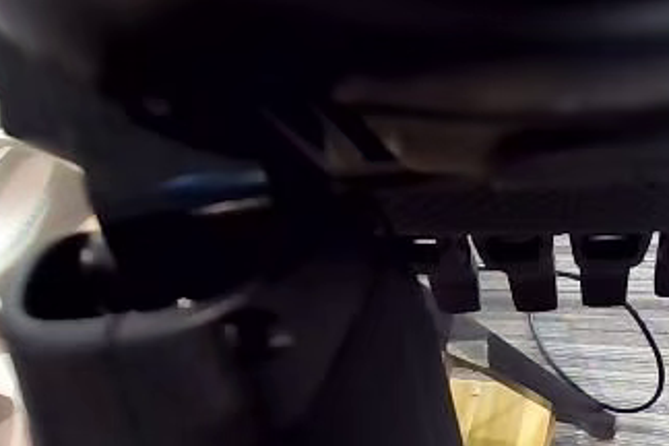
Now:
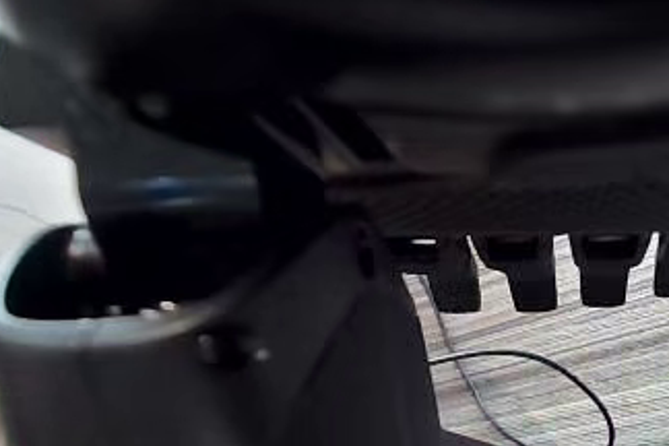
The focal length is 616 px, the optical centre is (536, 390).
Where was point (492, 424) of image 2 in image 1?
[538, 345]
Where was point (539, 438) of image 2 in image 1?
[583, 373]
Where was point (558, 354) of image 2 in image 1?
hidden
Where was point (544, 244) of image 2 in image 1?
on the gripper
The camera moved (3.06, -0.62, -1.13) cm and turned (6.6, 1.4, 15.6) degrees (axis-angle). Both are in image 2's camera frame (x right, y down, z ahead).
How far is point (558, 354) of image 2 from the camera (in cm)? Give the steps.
Match in image 1: hidden, so can't triangulate
Estimated depth ≈ 70.2 cm
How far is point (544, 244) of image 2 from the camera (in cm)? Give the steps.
Match in image 1: it moves with the camera, so can't triangulate
Estimated depth ≈ 9.6 cm
